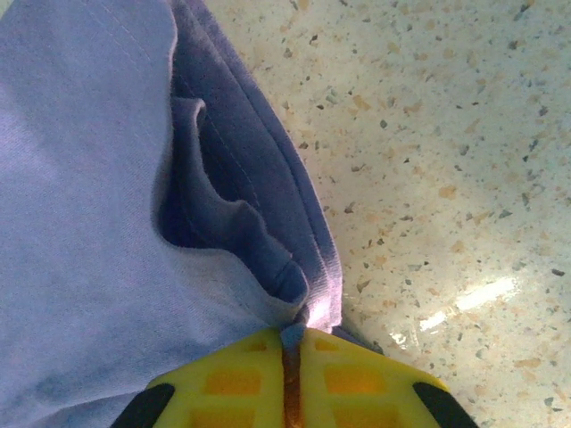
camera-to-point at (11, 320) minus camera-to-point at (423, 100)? The point at (11, 320) is more remote from the camera than the point at (423, 100) by 1.6 inches.
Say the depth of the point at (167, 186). Judging by eye, the point at (167, 186) is 3.8 inches from the camera.
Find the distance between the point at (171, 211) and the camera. Seen from the camera, the point at (171, 211) lies at a depth of 4.0 inches.
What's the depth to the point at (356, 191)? The point at (356, 191) is at a depth of 4.2 inches.
